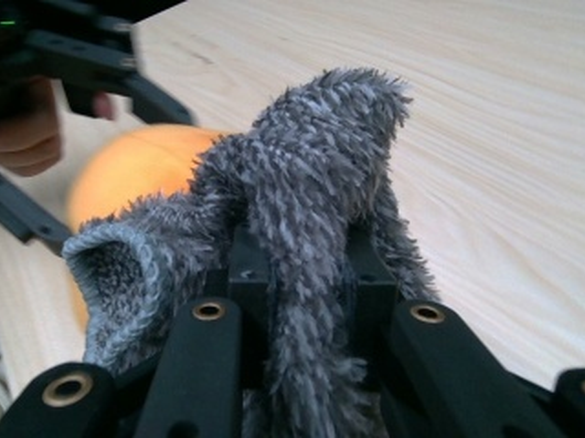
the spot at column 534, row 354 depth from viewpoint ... 7.2 inches
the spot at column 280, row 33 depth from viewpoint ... 17.2 inches
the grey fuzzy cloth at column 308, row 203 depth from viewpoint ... 3.2 inches
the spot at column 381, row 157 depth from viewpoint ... 3.6 inches
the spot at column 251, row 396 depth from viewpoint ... 3.0 inches
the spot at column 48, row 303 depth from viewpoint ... 9.0 inches
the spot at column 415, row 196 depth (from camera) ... 10.0 inches
